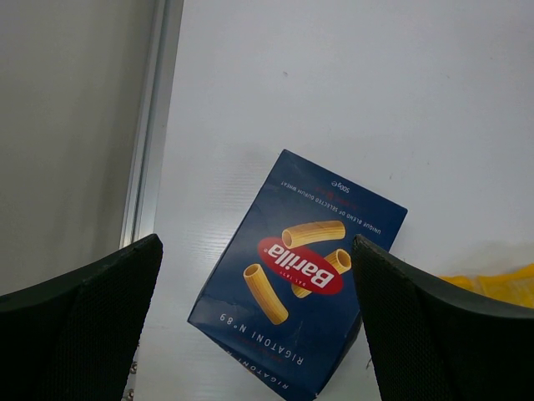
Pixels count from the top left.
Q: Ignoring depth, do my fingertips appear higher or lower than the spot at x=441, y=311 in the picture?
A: higher
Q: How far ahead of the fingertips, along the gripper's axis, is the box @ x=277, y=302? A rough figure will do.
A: approximately 4 centimetres
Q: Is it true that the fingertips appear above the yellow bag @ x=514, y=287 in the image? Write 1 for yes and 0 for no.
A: 1
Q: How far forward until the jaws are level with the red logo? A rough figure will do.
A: approximately 7 centimetres
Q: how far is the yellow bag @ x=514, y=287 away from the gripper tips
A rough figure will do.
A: approximately 31 centimetres
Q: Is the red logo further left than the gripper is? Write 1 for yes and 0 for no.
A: 0
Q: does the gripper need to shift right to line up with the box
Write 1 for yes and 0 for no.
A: 1
